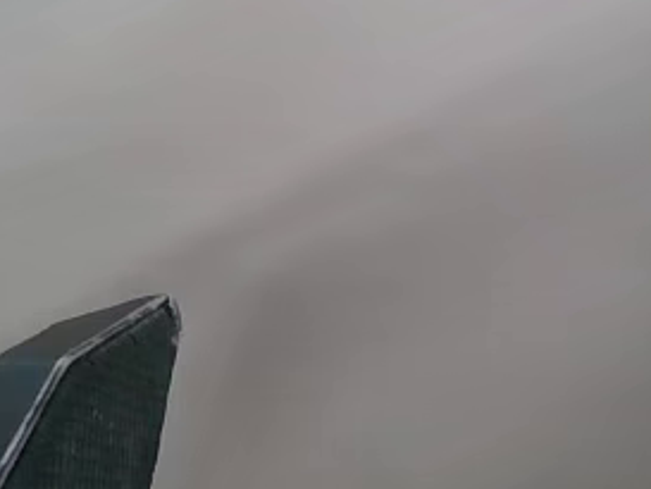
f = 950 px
### Work out how far pixel (65, 463) is from the camera's viewpoint. Answer in cm.
7.4 cm.

### please estimate depth for pixel (151, 483)
Answer in cm.
9.1 cm.

### Find the depth of pixel (72, 430). Answer in cm.
Depth: 7.6 cm.

### Where along the depth axis is pixel (168, 397), counting from the camera, in cm?
That's 9.4 cm.

### How far does the camera sit from pixel (39, 449), in cm?
Looks like 7.0 cm.

